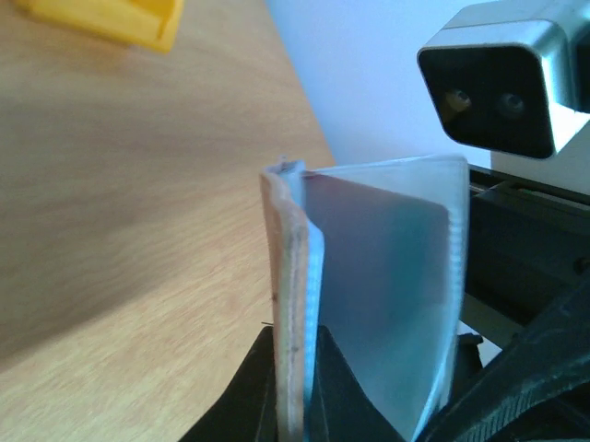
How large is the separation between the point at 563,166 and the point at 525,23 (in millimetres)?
55

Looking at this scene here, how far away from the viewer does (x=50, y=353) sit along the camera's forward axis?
7.43 inches

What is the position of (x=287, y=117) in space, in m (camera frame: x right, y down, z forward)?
(-0.008, -0.169, 0.603)

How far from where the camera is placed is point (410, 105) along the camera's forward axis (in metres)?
0.699

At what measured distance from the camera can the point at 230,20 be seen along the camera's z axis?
549 millimetres

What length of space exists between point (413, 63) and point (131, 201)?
614mm

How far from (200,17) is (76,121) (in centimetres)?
29.2

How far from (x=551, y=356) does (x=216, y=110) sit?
40.0 cm

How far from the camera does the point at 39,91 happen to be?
238 millimetres

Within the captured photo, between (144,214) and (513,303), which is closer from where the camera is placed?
(513,303)

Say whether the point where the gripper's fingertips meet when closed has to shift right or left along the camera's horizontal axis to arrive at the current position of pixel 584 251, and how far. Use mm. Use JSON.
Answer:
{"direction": "right", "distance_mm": 92}

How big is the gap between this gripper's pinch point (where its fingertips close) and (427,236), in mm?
78

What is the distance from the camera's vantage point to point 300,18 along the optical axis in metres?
0.753

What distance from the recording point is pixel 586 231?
113 mm

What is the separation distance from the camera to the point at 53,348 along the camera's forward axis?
191mm

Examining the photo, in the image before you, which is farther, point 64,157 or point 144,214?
point 144,214

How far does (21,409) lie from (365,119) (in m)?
0.694

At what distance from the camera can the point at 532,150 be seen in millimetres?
118

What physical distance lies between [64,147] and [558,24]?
265mm

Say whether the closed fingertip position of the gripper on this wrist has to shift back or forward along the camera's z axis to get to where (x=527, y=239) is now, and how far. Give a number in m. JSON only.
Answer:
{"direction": "forward", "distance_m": 0.035}

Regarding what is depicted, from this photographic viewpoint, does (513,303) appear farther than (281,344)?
Yes

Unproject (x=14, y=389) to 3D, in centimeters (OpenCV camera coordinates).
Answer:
(-13.3, 8.2, 17.1)

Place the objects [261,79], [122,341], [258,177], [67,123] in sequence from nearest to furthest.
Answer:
1. [122,341]
2. [67,123]
3. [258,177]
4. [261,79]

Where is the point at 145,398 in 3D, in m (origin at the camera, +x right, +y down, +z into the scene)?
(-0.091, 0.112, 0.222)

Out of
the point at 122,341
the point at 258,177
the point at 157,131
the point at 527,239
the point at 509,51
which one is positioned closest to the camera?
the point at 509,51

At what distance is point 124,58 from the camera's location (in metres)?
0.321

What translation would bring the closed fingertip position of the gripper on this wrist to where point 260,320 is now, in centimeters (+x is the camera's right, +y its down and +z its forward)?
(-3.1, 6.5, 25.1)
